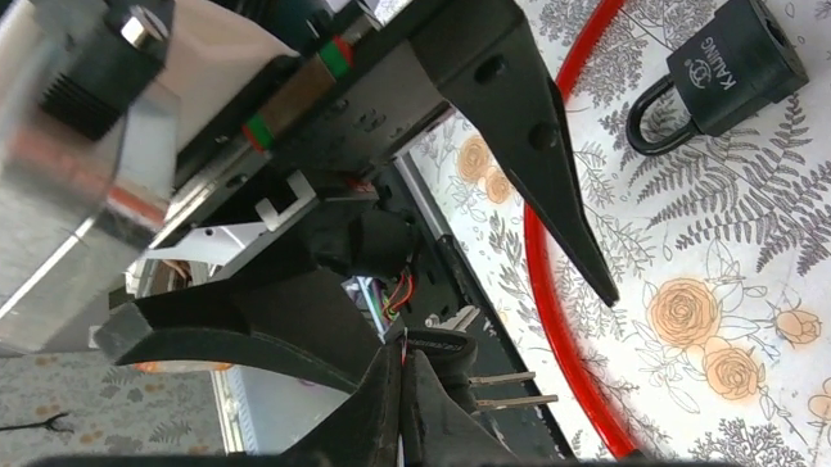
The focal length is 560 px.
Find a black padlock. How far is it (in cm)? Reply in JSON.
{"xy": [736, 69], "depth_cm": 27.2}
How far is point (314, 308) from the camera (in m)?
0.20
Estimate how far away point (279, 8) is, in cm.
15.3
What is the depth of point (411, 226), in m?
0.50
